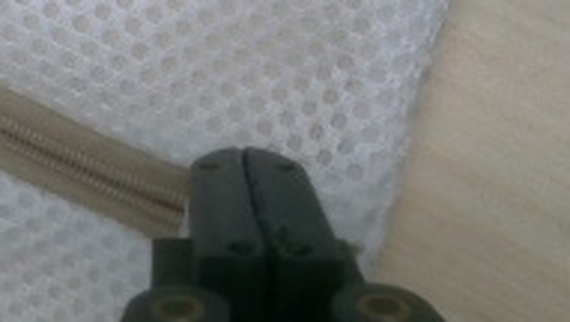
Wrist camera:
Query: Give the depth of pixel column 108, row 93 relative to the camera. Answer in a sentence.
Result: That's 9.9 cm.
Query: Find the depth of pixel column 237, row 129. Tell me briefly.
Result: 9.7 cm from the camera.
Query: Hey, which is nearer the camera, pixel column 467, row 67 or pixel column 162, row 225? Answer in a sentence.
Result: Pixel column 162, row 225 is closest.
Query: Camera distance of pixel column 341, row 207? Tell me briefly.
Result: Depth: 10.4 cm.
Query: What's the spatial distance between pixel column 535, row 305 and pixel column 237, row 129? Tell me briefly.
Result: Somewhere around 6.4 cm.
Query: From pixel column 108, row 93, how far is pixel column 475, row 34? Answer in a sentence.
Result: It's about 6.7 cm.
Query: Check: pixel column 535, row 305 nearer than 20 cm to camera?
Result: yep
